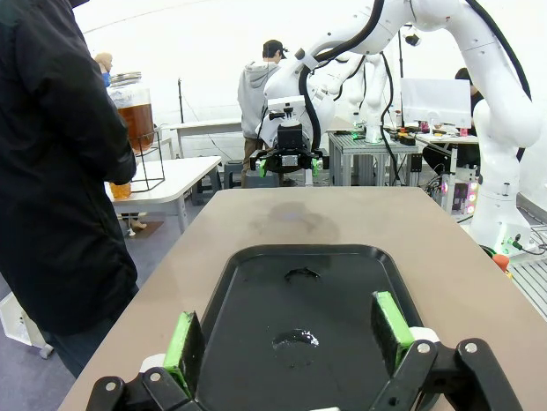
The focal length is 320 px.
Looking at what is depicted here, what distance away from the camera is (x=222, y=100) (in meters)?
3.903

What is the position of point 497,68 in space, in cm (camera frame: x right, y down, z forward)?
(43.8, -27.3, 47.7)

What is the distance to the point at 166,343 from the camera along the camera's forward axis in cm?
35.2

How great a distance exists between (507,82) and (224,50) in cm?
381.0

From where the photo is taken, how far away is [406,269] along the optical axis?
47.5cm

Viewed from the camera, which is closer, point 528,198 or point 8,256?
point 8,256

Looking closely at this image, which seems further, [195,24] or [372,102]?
[195,24]

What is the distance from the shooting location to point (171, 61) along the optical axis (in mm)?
3813

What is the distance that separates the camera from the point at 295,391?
0.279m

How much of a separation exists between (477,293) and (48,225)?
2.158 feet

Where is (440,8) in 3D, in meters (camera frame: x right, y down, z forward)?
(0.291, -0.346, 0.428)

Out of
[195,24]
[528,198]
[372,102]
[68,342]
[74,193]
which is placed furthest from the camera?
[195,24]

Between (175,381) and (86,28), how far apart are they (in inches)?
208.74

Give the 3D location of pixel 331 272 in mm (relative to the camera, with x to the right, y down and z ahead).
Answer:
(90, 103, 482)

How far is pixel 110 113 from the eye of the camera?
44.0cm

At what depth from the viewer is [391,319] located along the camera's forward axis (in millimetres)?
109

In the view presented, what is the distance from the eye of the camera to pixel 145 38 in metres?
3.737

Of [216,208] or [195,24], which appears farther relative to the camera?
[195,24]

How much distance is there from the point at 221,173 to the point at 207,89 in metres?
1.246

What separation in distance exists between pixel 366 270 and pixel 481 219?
448mm

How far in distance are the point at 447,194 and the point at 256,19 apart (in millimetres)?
3005

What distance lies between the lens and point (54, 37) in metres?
0.334

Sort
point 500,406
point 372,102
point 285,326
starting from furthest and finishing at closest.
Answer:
point 372,102, point 285,326, point 500,406
